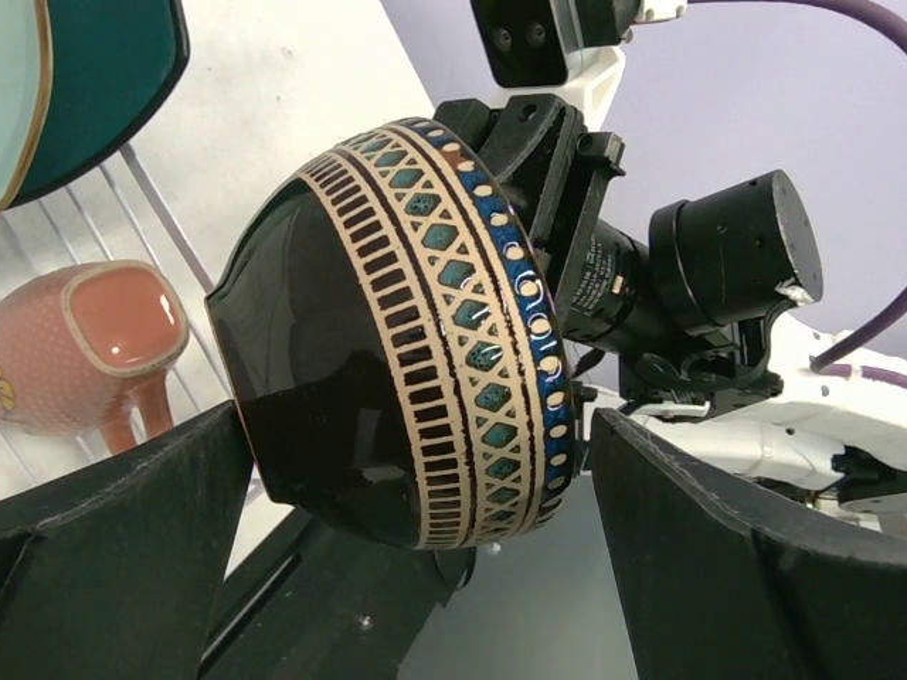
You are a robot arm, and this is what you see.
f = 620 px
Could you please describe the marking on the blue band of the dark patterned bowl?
The blue band is decorated with a row of cream-coloured dots.

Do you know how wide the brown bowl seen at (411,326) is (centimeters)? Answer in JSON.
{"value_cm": 6.9}

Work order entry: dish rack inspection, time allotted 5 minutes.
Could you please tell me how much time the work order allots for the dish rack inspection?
5 minutes

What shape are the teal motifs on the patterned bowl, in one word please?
Diamond

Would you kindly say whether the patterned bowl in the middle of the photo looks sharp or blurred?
The patterned bowl looks sharp, with its fine decoration clearly visible.

